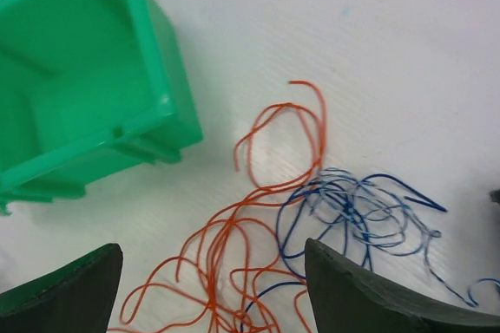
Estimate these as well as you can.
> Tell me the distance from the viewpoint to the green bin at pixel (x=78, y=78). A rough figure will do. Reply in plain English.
Its depth is about 28 centimeters.
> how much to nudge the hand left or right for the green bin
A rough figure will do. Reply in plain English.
That's 12 centimeters to the left.
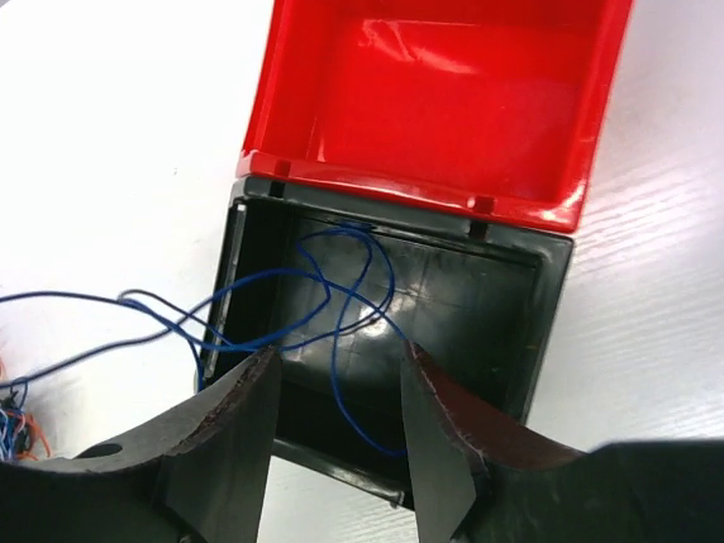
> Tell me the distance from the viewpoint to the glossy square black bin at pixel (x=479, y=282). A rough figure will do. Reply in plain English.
Its depth is about 26 centimeters.
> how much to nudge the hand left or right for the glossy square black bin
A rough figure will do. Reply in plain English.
That's 7 centimeters to the right.
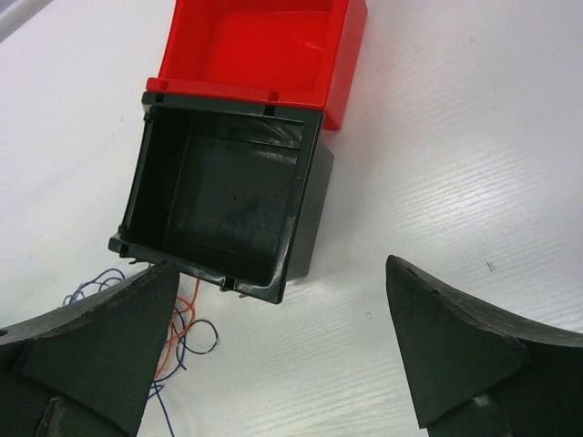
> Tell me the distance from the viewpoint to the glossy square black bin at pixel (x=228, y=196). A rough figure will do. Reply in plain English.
Its depth is about 32 centimeters.
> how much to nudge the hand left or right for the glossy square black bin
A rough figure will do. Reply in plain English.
That's 5 centimeters to the left.
